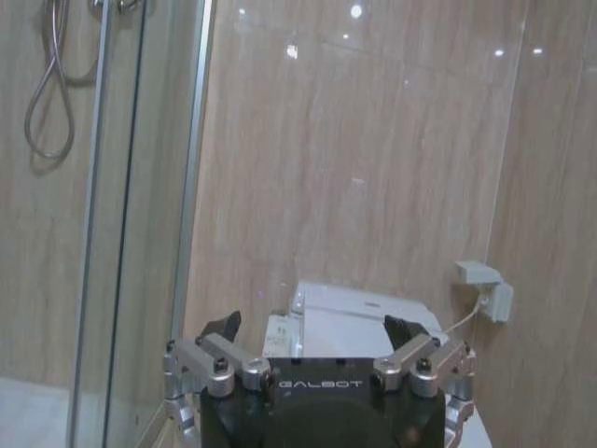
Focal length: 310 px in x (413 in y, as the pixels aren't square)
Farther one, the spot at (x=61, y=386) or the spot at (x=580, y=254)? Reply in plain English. The spot at (x=61, y=386) is further away.
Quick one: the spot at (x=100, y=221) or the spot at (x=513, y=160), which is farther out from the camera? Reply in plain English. It would be the spot at (x=513, y=160).
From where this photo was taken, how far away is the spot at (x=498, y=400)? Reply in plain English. I'd say 37.3in.
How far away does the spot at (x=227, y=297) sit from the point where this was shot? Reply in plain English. Estimated at 41.2in.
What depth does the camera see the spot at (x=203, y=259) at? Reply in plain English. Around 41.1in.
